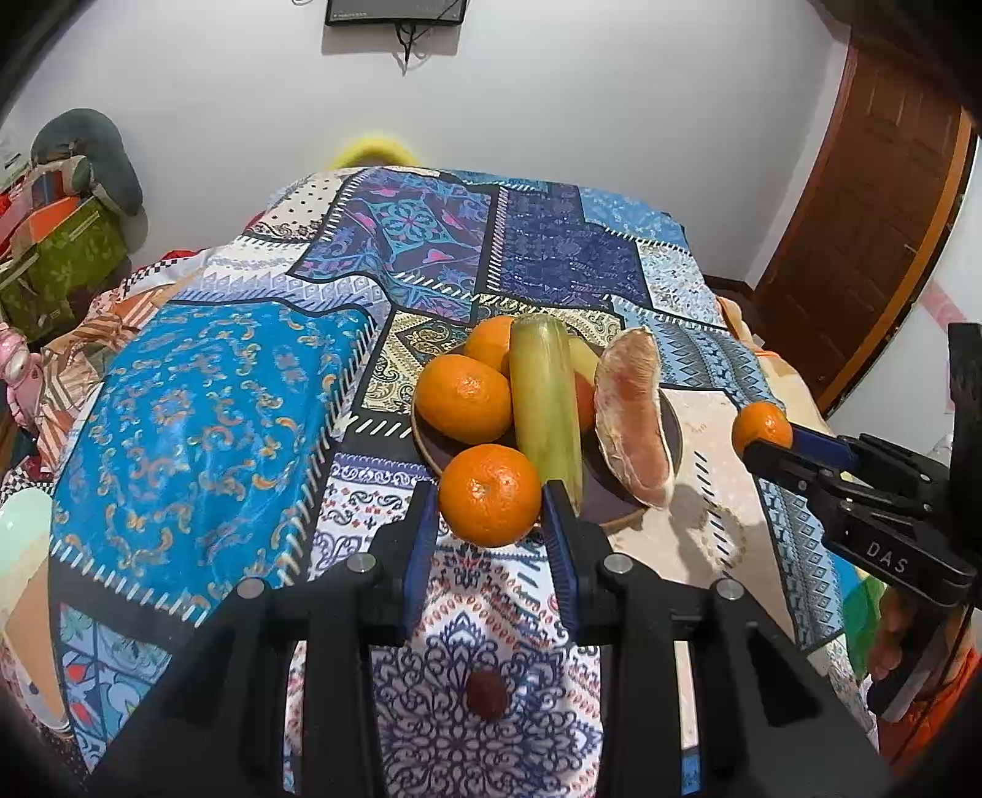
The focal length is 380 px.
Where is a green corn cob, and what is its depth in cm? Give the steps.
Pixel: (545, 402)
Edges: (513, 416), (577, 411)
Apparent size = sqrt((577 - 513)**2 + (416 - 411)**2) = 64 px
Real size ~ 3.5 cm
Distance = focal length * real size / apparent size = 380 * 3.5 / 64 = 20.8 cm
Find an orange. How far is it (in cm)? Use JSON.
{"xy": [489, 494], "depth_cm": 11.1}
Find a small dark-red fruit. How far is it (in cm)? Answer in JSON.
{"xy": [485, 693], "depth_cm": 13.8}
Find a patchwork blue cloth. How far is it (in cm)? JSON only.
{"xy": [203, 399], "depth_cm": 18.8}
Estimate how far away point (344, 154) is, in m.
0.953
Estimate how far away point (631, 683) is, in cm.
4.5
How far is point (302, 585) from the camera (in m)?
0.069
